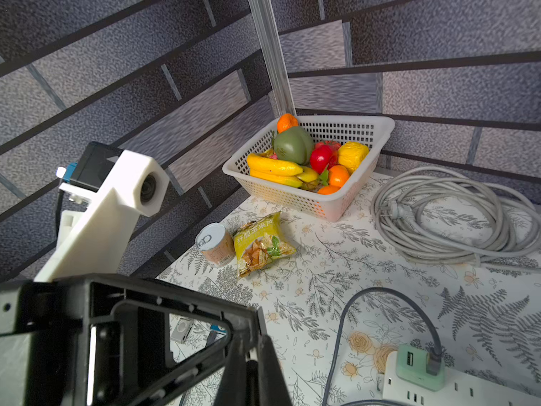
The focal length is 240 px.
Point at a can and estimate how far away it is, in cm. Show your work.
Pixel: (215, 243)
Edges: (205, 227), (228, 263)
Span in the image = sqrt((228 - 205)^2 + (263 - 227)^2) = 43 px
Real span: about 9.5 cm
Distance = focal length * real span / span in the image = 240 * 9.5 / 43 = 53.0 cm
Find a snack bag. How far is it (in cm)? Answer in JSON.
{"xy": [260, 245], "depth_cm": 48.6}
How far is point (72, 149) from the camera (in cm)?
46.4
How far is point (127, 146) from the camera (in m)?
0.519
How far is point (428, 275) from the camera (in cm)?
37.5
